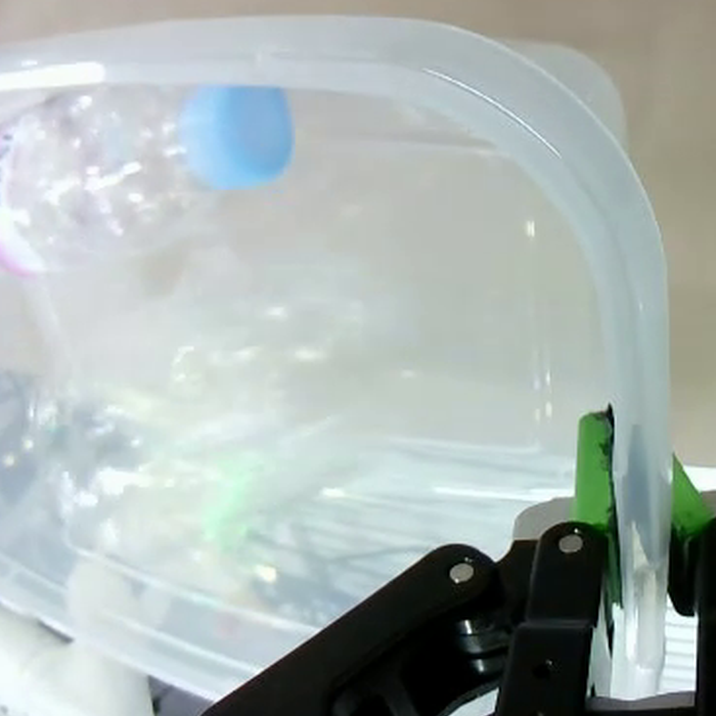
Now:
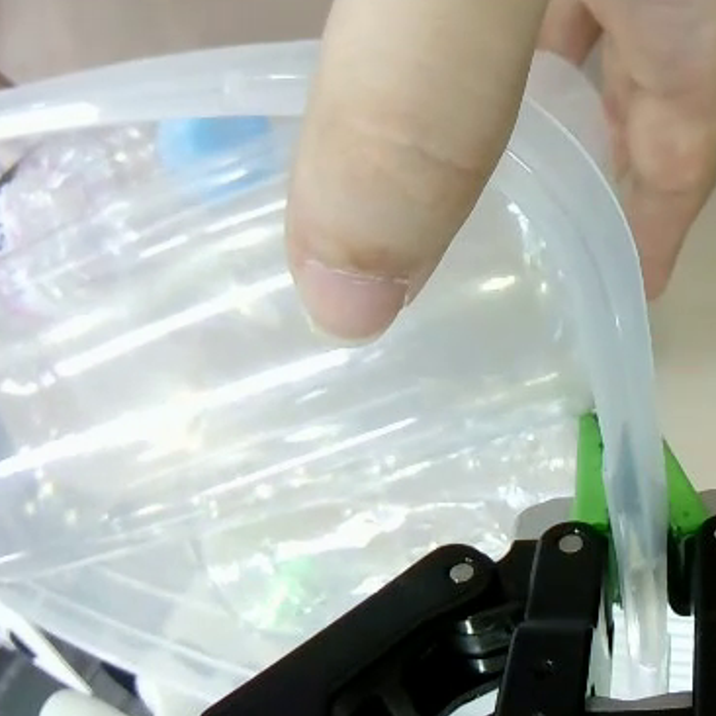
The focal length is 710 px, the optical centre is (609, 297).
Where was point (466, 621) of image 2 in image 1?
on the gripper
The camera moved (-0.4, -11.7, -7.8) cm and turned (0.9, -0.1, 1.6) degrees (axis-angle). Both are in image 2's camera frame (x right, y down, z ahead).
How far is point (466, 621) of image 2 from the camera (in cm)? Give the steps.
Same point in image 1: it moves with the camera, so can't triangulate
Depth ≈ 9.7 cm
